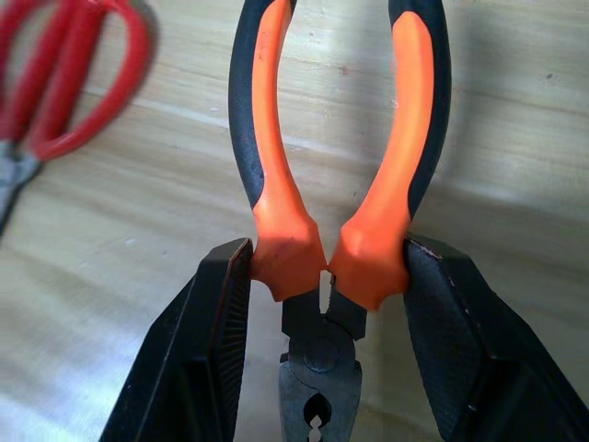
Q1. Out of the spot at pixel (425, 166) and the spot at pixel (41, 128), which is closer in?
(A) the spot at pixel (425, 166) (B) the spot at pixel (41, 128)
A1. A

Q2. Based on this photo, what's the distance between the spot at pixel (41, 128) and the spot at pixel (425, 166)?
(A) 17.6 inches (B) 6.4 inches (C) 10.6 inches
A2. B

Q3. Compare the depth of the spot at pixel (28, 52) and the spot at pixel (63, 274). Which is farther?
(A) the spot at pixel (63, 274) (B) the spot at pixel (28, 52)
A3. B

